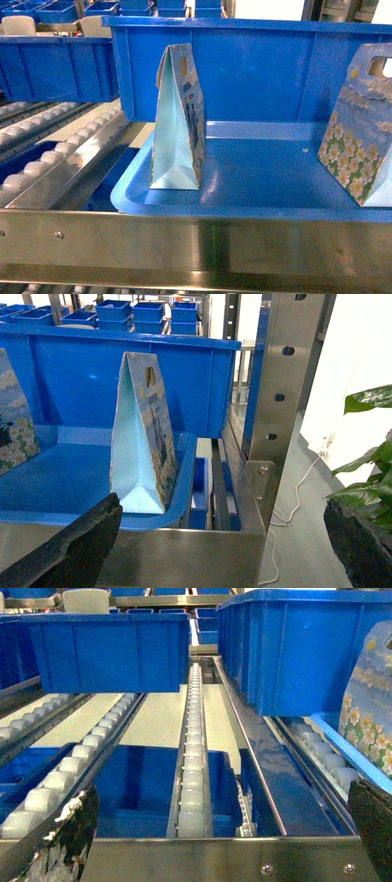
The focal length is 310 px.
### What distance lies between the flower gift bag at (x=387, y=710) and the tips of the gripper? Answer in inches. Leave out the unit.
11.9

